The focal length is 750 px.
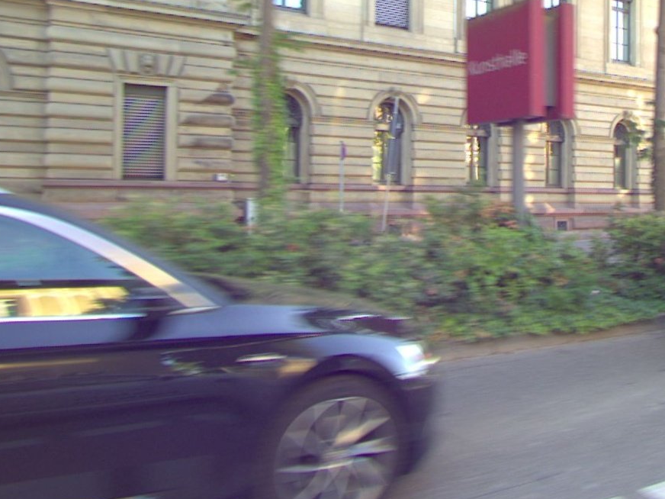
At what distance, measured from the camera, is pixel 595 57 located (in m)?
26.3

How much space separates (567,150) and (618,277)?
1779cm

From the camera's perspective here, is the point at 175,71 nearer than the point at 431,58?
Yes

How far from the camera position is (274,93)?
7.88m

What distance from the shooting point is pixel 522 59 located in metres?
7.95

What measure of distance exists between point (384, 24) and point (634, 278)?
14.7m

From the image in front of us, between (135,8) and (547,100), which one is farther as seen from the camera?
(135,8)

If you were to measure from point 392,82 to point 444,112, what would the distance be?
6.90ft

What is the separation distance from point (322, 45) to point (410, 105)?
3380 millimetres

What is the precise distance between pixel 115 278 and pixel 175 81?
15.9 m

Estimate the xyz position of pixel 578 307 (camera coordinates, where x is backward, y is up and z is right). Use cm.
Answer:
(-773, -58, 259)

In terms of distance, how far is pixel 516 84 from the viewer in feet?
26.4

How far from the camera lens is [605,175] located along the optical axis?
26651mm

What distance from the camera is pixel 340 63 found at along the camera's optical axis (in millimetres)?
21225

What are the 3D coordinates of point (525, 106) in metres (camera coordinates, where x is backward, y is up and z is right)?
(-8.00, 1.51, 2.13)

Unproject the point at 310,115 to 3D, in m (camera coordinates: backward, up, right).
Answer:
(-21.00, 3.62, -0.58)

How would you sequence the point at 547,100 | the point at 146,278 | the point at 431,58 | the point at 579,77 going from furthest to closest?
the point at 579,77 → the point at 431,58 → the point at 547,100 → the point at 146,278

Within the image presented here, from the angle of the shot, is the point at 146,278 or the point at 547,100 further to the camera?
the point at 547,100

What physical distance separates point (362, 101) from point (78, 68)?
7940mm

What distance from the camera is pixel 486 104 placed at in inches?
337

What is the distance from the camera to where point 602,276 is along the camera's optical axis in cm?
933

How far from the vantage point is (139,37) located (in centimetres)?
1771

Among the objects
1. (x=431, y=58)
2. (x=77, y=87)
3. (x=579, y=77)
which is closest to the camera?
(x=77, y=87)
